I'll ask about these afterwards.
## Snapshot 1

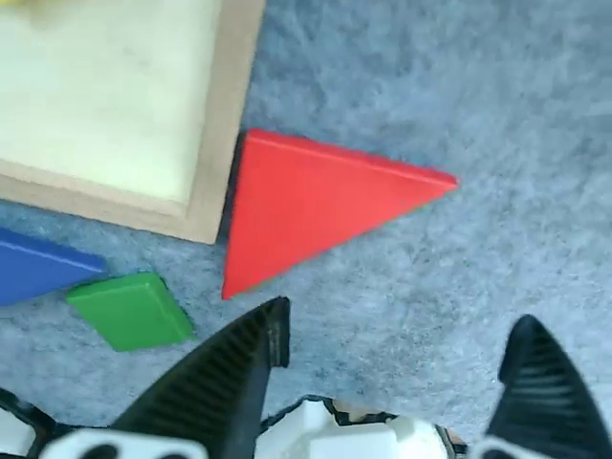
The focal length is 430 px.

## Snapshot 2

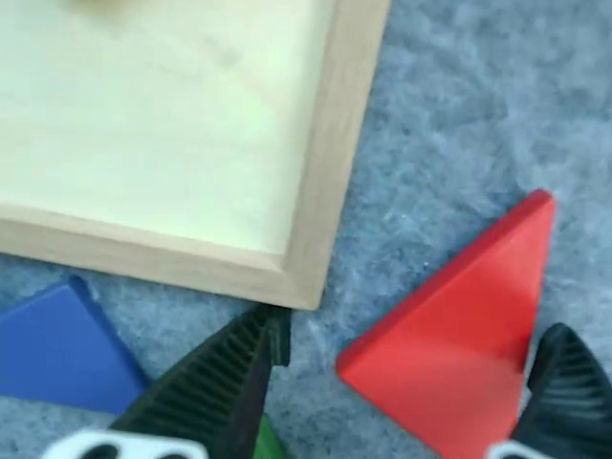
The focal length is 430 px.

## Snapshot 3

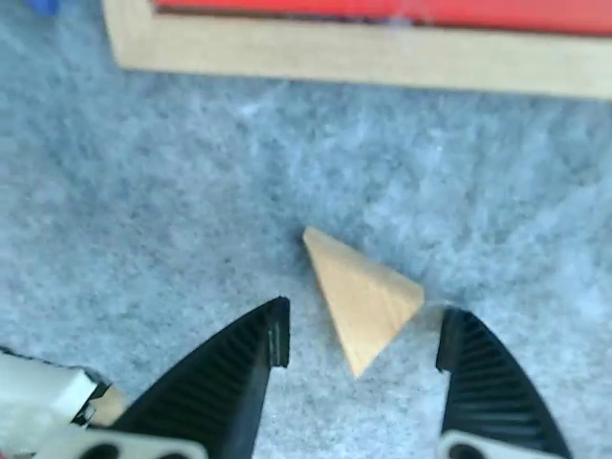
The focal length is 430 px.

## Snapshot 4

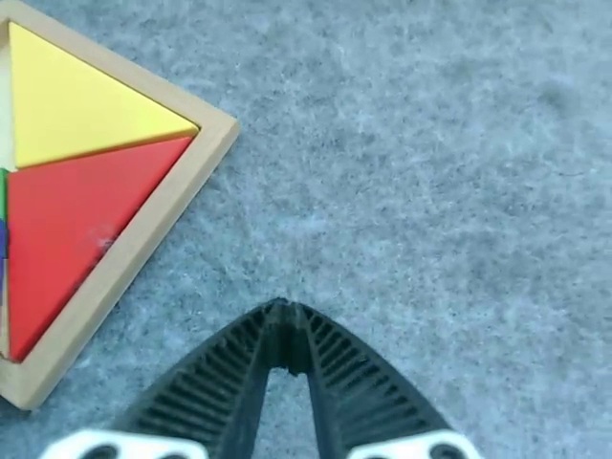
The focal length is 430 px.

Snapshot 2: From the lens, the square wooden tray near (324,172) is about 9.2 cm away.
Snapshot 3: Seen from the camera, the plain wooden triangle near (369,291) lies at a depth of 10.6 cm.
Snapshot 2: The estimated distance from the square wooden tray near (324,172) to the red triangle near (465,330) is 5.2 cm.
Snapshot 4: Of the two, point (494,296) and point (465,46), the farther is point (465,46).
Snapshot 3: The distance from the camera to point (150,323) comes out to 13.6 cm.
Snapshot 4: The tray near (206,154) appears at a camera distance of 15.9 cm.
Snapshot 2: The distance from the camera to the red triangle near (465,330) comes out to 10.4 cm.
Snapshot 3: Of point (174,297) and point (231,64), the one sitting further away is point (174,297).
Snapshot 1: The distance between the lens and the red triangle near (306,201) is 13.9 cm.
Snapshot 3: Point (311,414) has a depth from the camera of 14.6 cm.
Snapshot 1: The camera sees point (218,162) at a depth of 13.3 cm.
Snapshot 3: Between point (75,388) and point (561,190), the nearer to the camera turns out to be point (561,190).
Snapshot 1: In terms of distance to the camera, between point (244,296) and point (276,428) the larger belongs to point (276,428).
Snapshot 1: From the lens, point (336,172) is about 13.3 cm away.
